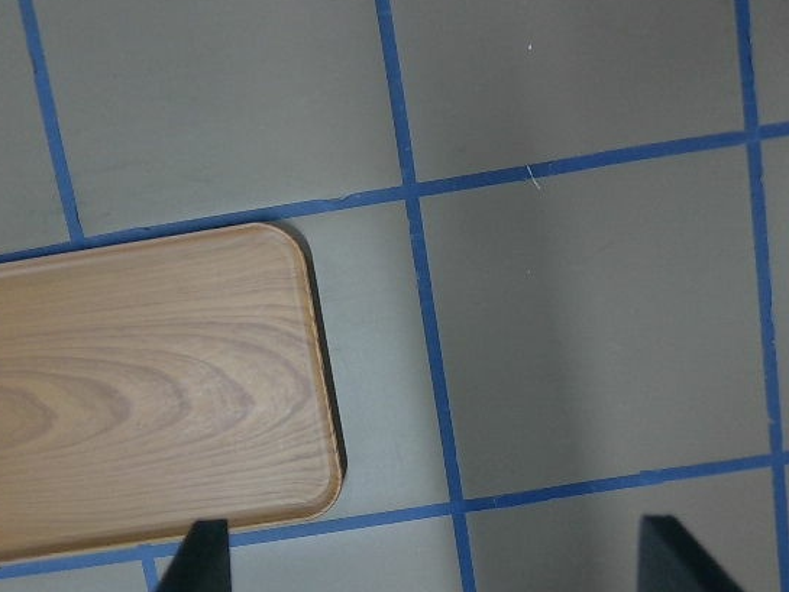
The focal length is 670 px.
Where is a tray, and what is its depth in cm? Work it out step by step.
Position in the image: (110, 395)
Opposite edges: (97, 250), (142, 540)
Span in pixels = √((142 − 97)² + (540 − 250)²) = 293 px
Real span ≈ 22.3 cm
Depth = focal length × real span ÷ span in pixels = 670 × 22.3 ÷ 293 = 51.0 cm
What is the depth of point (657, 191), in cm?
47.2
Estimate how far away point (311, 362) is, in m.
0.49
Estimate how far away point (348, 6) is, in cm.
45.8
